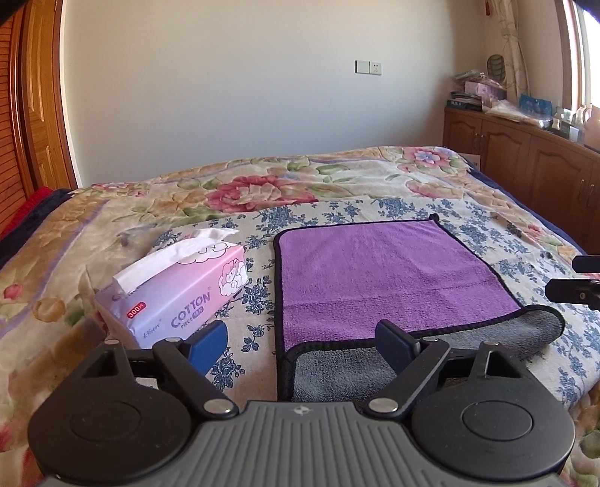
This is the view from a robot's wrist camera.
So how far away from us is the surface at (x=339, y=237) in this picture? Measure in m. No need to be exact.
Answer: 0.41 m.
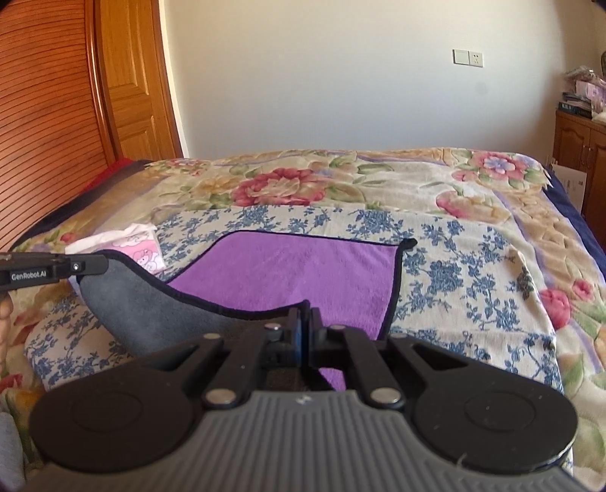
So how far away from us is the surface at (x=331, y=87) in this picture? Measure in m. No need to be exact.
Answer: 1.39 m.
